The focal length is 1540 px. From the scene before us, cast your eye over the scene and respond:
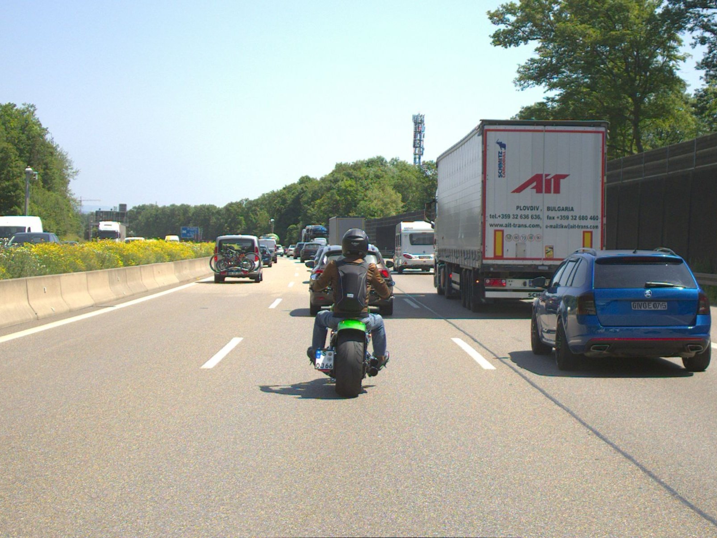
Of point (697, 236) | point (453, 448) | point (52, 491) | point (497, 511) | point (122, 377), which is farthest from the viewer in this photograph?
point (697, 236)

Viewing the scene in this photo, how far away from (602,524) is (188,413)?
20.0 ft

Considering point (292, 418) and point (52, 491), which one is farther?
point (292, 418)

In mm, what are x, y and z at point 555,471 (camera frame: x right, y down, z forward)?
(1333, 1364, 10390)

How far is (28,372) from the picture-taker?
59.5 feet

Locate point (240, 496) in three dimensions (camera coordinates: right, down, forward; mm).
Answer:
(-715, 1377, 9372)

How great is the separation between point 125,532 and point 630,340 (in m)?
9.95

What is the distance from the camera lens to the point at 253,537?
7980 mm

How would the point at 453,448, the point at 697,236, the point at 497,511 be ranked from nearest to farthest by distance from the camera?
the point at 497,511 < the point at 453,448 < the point at 697,236

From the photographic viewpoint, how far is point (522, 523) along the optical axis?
846 centimetres

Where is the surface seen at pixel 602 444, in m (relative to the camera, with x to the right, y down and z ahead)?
(1.88, 1.34, 11.81)

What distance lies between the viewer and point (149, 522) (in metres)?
8.45

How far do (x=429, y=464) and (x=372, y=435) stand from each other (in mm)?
1596

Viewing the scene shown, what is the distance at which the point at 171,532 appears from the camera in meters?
8.18

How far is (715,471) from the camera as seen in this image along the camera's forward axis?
10388mm

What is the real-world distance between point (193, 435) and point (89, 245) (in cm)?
2870

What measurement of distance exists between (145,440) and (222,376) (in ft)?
18.3

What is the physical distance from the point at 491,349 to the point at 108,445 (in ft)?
36.7

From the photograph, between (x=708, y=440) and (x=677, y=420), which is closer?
(x=708, y=440)

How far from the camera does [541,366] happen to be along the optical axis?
1932 cm

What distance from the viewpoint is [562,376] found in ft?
58.6

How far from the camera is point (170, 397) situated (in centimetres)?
1513

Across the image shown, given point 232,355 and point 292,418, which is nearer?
point 292,418
